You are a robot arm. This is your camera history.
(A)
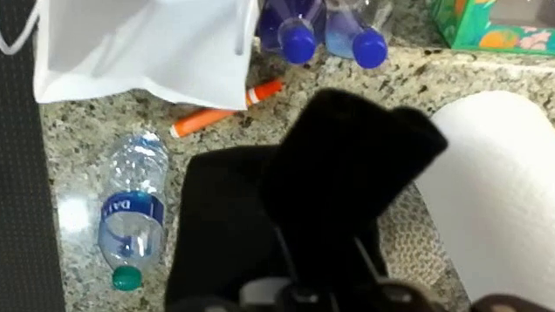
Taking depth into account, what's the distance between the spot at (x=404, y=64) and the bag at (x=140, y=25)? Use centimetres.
29.6 centimetres

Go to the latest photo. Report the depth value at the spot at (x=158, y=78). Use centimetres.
43.5 centimetres

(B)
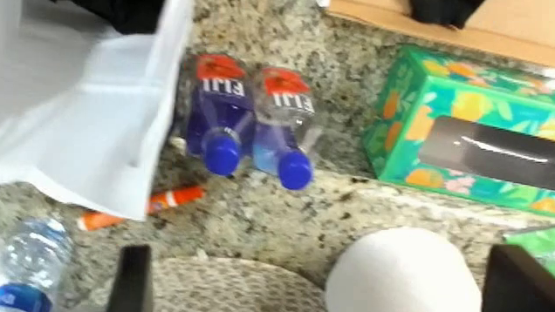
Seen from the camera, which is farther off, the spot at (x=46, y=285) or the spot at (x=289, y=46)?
the spot at (x=289, y=46)

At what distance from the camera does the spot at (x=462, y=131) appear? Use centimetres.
66.4 centimetres

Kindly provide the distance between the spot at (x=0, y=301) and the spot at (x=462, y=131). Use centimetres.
46.6 centimetres

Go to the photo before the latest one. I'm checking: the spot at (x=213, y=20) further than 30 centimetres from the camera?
yes

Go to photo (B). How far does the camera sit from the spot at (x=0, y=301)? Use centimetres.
51.7 centimetres

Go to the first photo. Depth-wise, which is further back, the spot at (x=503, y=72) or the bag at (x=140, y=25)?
the spot at (x=503, y=72)

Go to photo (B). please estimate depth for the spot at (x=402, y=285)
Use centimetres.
61.2 centimetres

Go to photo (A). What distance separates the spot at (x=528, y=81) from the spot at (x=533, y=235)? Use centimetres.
22.0 centimetres

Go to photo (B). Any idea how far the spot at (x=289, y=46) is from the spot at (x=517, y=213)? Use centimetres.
30.5 centimetres

